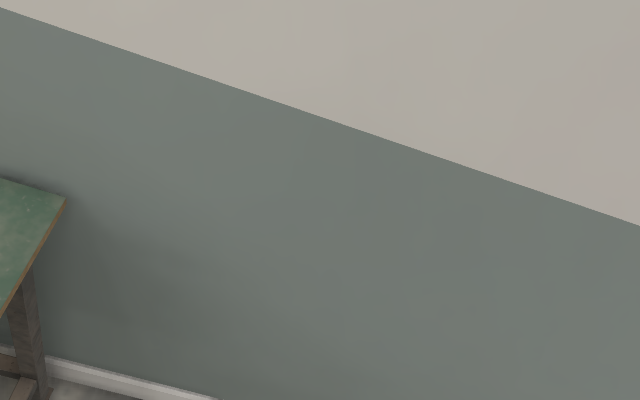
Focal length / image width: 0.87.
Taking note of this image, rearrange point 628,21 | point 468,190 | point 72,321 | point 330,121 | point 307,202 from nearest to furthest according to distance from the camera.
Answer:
point 628,21
point 330,121
point 468,190
point 307,202
point 72,321

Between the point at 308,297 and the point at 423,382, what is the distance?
385 mm

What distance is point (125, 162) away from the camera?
823 mm

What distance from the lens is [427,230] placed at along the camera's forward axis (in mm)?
847

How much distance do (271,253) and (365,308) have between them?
0.22 m

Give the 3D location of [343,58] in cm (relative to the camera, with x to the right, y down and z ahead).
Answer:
(2.7, -16.2, 64.2)

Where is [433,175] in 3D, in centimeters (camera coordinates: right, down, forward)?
(15.4, -3.3, 76.1)

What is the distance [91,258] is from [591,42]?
0.88 m

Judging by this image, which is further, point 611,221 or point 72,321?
point 72,321

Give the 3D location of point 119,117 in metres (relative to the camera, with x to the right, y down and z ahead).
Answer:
(-0.271, -0.112, 0.757)

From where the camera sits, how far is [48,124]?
78.5 cm

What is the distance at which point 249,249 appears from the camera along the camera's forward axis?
94.4cm

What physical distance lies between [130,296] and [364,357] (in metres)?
0.49

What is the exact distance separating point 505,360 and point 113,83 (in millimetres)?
877

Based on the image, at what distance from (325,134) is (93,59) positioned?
30.2 cm

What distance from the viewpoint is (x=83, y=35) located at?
0.67m

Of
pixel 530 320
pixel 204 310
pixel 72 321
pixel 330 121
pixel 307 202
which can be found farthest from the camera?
pixel 72 321

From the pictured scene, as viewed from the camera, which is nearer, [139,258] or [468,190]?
[468,190]

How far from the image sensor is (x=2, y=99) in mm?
761

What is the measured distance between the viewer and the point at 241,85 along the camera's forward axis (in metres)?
0.69

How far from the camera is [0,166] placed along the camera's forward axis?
868mm

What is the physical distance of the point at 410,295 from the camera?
3.224 ft
